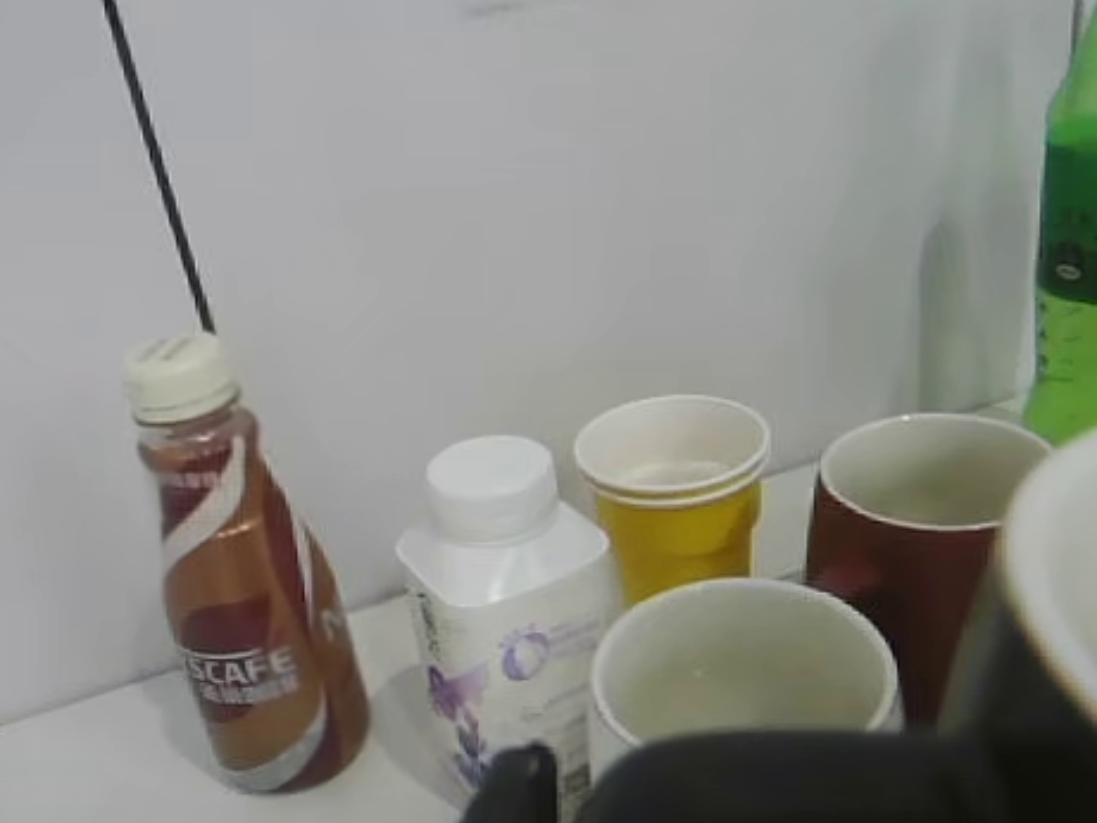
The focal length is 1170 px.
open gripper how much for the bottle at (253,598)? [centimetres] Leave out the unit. 4.9
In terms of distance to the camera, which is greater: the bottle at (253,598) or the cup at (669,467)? cup
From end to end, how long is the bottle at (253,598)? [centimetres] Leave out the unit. 15.9
